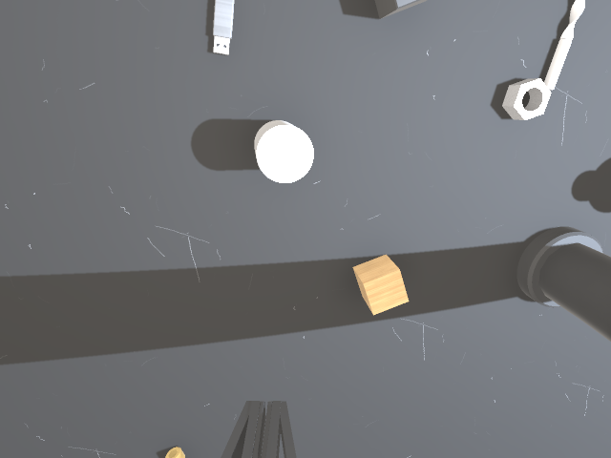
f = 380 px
Q1. Estimate how far from the lens the block @ <381, 284> is.
A1. 0.361 metres

Q2. Robot hand: nearer to the plug or to the drill bit?
A2. the plug

Q3. How far is the block @ <381, 284> displaced sideways from the gripper fingers?
A3. 0.077 metres to the right

Q4. Q: lateral offset of the nut from the end effector's fingertips.
A4. 0.218 metres to the right

Q5. Should the hand be moved left or right to match up with pixel <391, 128>?
A5. right

Q6. How far to the left or right of where the gripper is pointing is pixel <507, 118>?
A6. 0.197 metres to the right

Q7. Depth of the nut from the viewer?
A7. 0.355 metres

